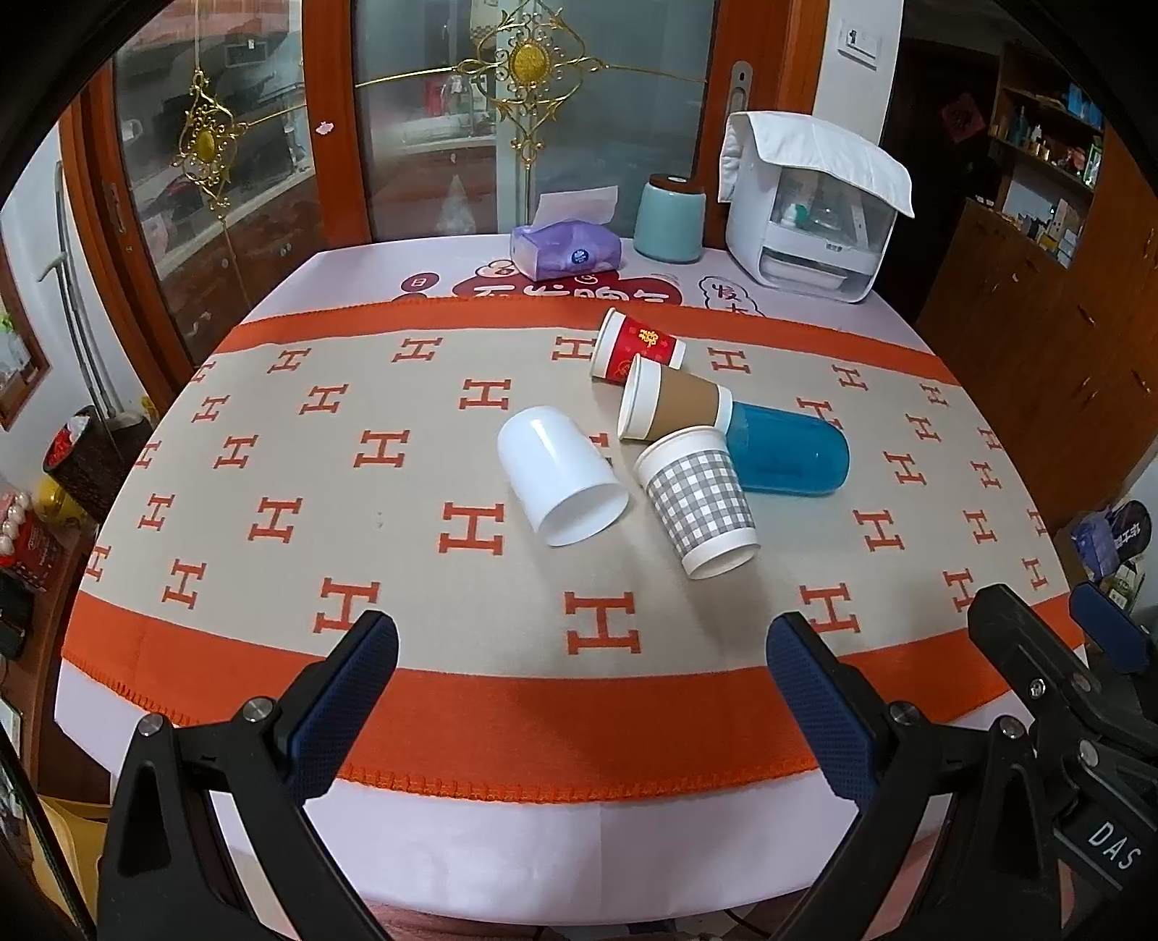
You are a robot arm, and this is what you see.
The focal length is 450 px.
### False or true: from the camera, it is false that the blue tumbler is left of the purple tissue pack?
true

### If you covered the half of the photo that doesn't show the blue tumbler, which half would stay visible, left or right?
right

### Towing the purple tissue pack and the brown cup at 674,410 away from the lens together, is the purple tissue pack the trailing one?
no

### If a depth cutoff kept only the closer of the brown cup at 674,410 and the purple tissue pack, would the brown cup at 674,410 be kept?
yes

